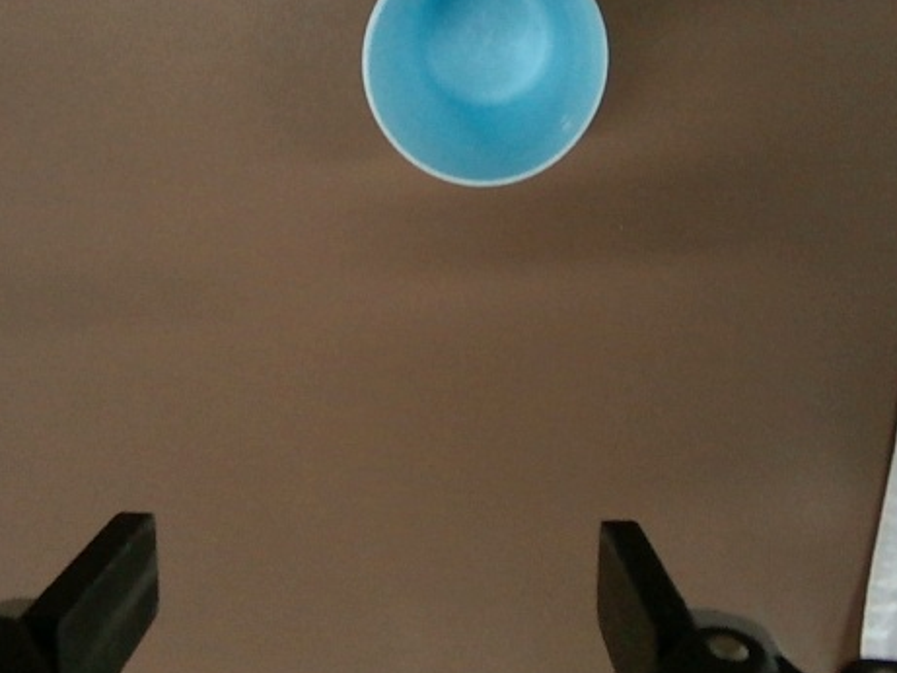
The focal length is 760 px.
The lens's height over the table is 326 mm.
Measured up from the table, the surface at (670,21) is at 0 mm.
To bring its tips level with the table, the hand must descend 197 mm.
